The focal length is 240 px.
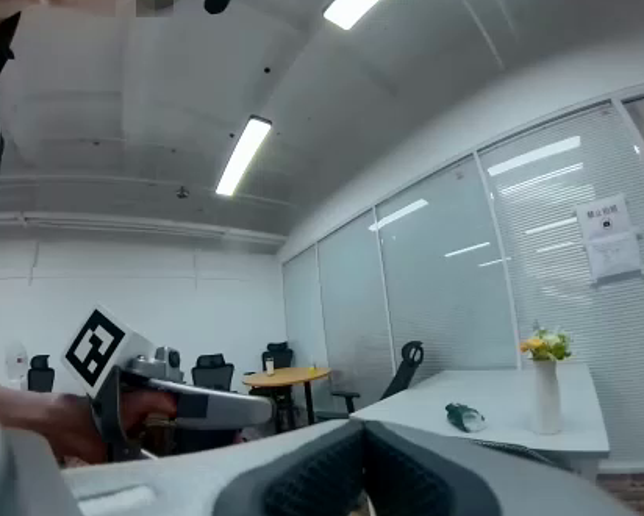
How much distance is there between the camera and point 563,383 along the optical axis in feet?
2.103

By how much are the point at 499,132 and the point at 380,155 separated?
1.270 m

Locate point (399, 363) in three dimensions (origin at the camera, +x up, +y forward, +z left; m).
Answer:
(-0.957, 1.912, -0.693)

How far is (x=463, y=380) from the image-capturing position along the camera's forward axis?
1.145 m

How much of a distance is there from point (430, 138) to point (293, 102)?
165.6cm

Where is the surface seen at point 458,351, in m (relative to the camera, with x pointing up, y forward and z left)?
(-0.682, 1.478, -1.024)

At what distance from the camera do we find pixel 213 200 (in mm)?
3818

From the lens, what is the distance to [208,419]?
0.151 metres

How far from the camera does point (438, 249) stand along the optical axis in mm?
1784

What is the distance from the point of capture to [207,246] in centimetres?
373.7

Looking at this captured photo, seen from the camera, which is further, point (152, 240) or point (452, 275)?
point (152, 240)

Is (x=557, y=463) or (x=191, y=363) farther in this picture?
(x=191, y=363)

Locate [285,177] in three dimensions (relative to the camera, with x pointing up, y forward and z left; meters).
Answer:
(1.290, 3.829, 0.600)

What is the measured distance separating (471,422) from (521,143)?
1885mm

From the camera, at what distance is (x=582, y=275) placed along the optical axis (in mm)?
890

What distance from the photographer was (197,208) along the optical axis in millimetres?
3664

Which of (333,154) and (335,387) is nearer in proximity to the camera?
(335,387)

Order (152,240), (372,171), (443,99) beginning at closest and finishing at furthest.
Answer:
(443,99) → (372,171) → (152,240)

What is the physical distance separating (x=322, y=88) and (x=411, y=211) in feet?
5.875

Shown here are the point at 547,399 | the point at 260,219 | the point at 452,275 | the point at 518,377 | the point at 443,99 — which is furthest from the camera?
the point at 260,219

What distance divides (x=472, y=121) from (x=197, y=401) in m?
2.420

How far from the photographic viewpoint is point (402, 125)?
232.4 centimetres

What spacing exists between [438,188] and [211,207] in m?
3.347
